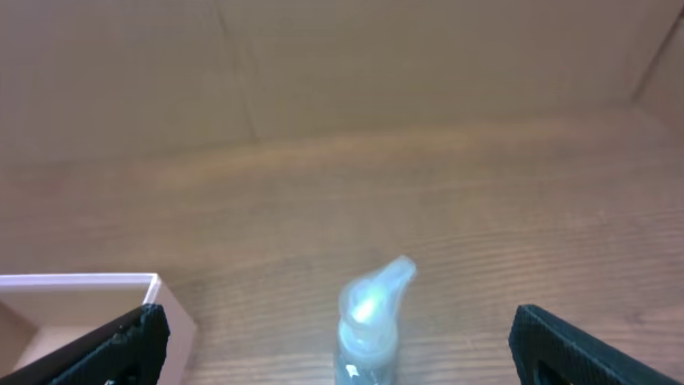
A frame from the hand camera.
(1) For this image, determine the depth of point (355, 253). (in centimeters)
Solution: Around 44.6 cm.
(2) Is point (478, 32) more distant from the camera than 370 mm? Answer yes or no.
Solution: Yes.
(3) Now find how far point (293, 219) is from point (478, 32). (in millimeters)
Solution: Around 378 mm.
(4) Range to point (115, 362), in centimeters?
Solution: The depth is 7.4 cm.
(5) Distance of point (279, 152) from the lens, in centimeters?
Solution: Roughly 60.0 cm from the viewpoint.
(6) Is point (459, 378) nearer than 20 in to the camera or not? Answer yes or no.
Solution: Yes.
